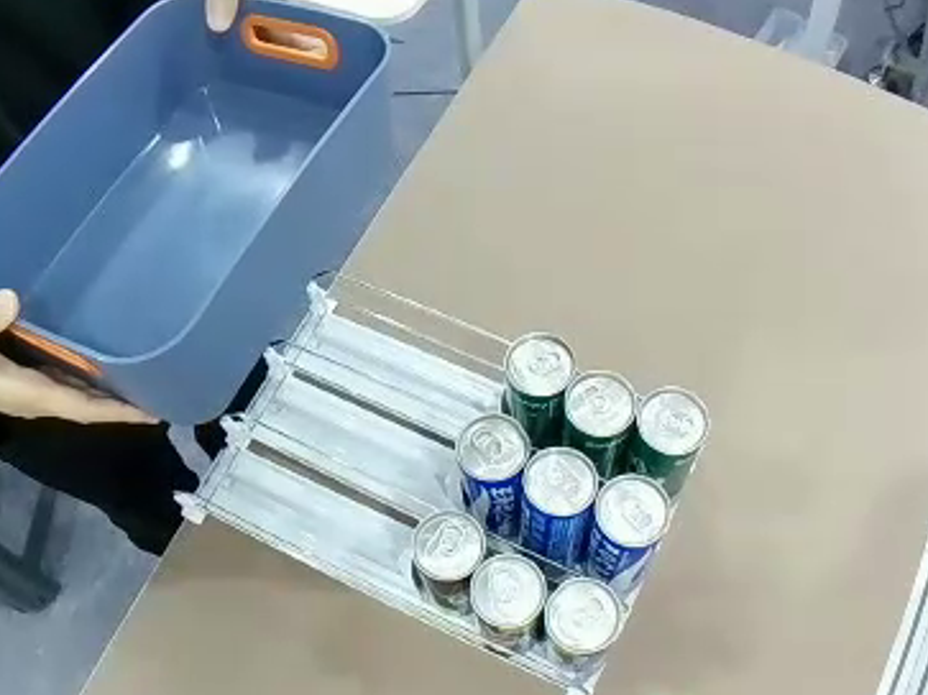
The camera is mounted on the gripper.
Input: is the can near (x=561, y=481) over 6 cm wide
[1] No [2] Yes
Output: [1]
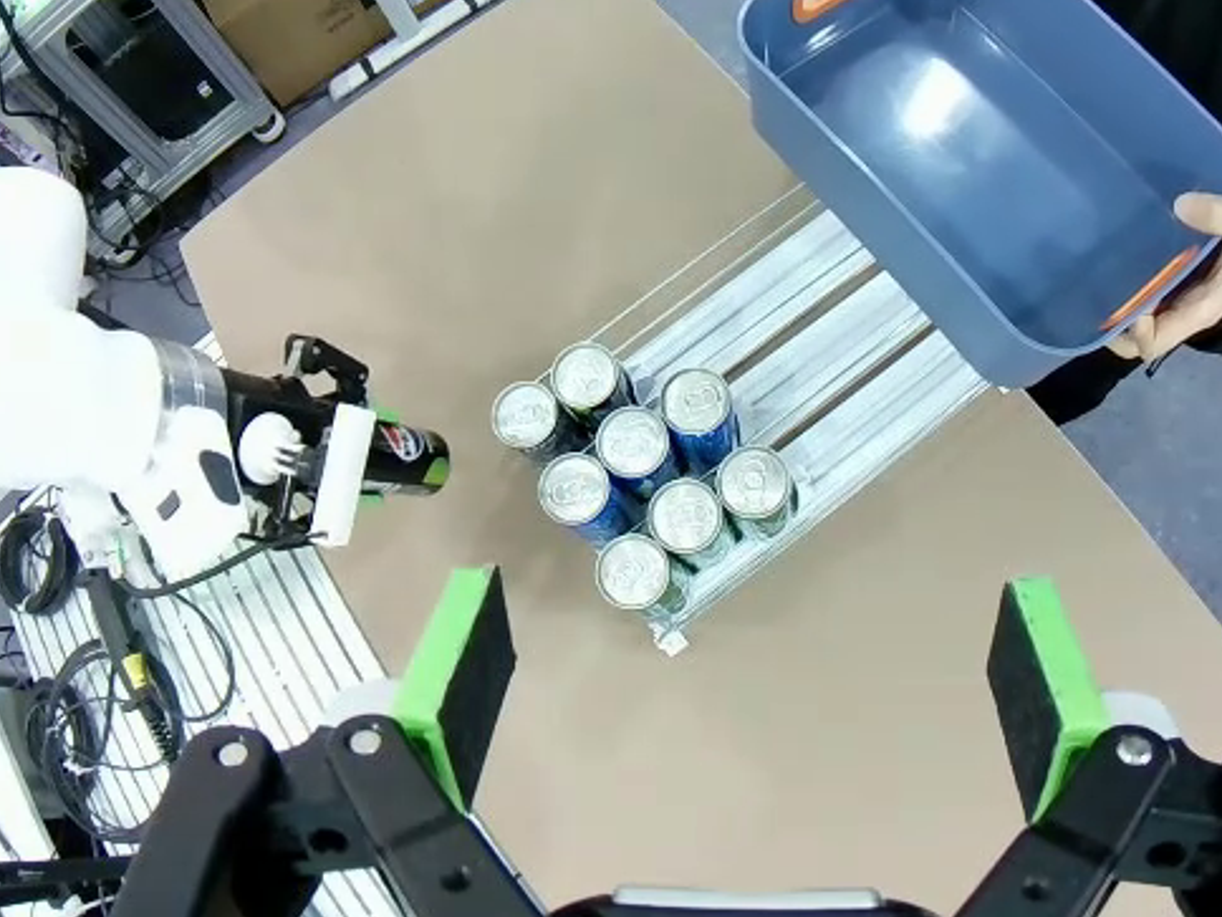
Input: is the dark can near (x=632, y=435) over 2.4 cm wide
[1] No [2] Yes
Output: [2]
